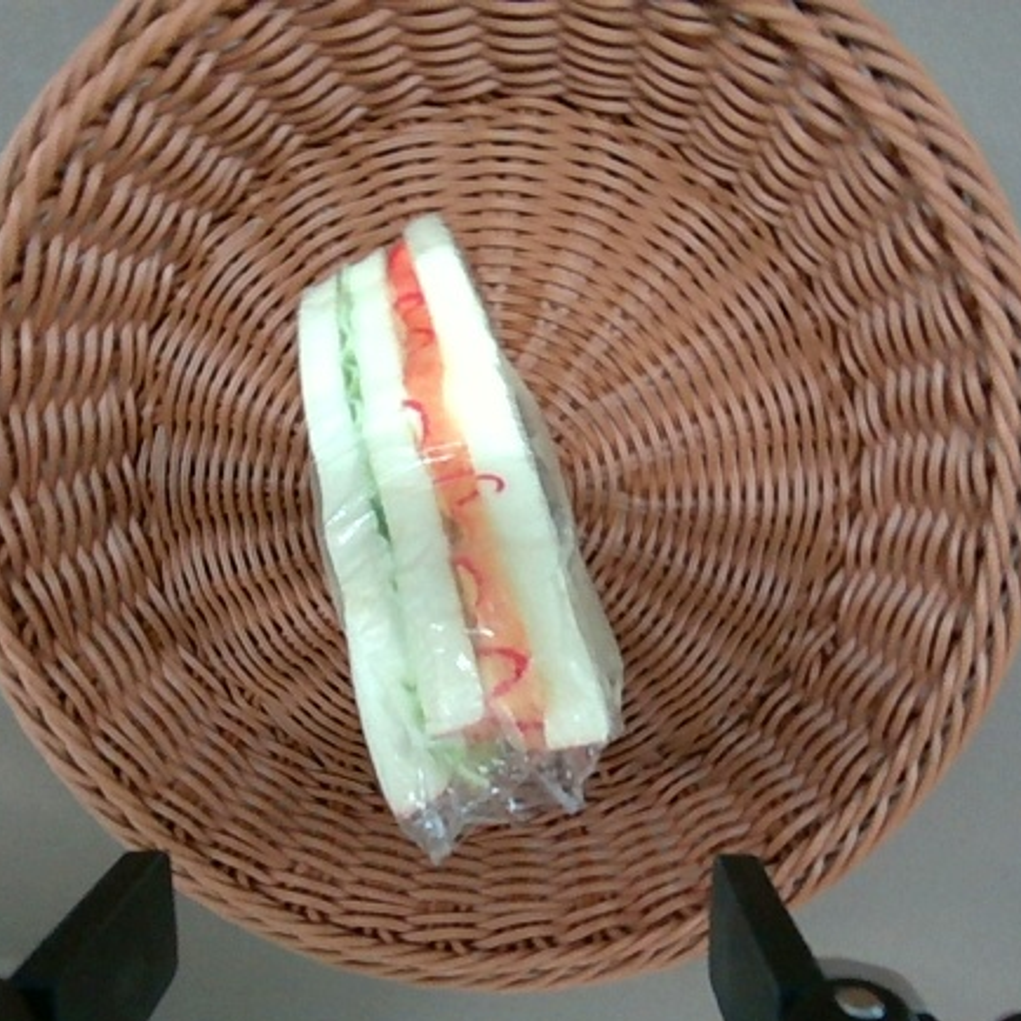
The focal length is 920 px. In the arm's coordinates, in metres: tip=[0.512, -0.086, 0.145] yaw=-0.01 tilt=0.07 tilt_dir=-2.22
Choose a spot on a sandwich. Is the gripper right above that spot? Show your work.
Sandwich: at (455, 530)
Spot straight below the gripper: (454, 842)
Gap right in the image ≈ -0.002 m
Gap up in the image ≈ 0.053 m
Image right, in the arm's axes = (cos(yaw), sin(yaw)) = (cos(-0.01), sin(-0.01)) = (1.000, -0.010)
Image up, in the arm's axes = (-sin(yaw), cos(yaw)) = (0.010, 1.000)
Move = gap right × image right + gap up × image up = -0.002 × (1.000, -0.010) + 0.053 × (0.010, 1.000) = (-0.001, 0.053) m
Target = tip + move = (0.512, -0.086) + (-0.001, 0.053) = (0.511, -0.033) m
Distance to move = √((-0.001)² + 0.053²) = 0.053 m
Lined up (within 0.02 m)? 0.053 ≥ 0.02, so no
